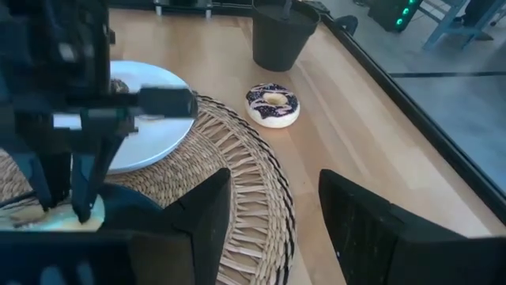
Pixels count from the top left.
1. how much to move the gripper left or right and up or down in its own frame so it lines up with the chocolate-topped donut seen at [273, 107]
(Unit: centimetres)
1.8 right, 2.6 down
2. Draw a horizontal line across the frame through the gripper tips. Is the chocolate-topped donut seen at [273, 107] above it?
yes
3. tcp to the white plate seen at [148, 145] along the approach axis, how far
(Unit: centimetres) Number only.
19.3
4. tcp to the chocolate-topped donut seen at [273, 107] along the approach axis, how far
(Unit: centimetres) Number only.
27.0
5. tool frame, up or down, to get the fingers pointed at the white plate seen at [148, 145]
down
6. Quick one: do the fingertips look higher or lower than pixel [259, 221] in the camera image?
higher
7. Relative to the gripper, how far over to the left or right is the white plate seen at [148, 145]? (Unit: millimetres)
137 left
